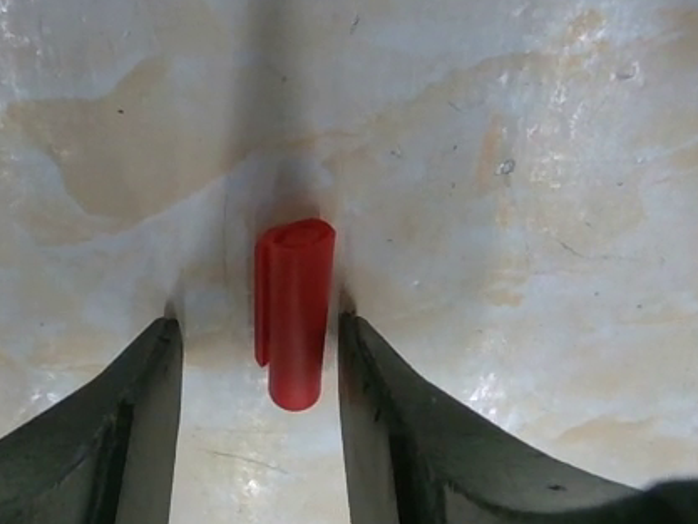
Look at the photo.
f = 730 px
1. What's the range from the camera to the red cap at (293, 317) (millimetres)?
140 mm
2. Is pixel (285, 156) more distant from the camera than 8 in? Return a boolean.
False
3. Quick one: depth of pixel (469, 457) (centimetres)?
8.9 cm
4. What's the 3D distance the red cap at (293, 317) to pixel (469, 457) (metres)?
0.058 m
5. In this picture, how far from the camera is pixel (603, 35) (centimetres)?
12.1 cm
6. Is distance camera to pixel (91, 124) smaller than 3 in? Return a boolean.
False
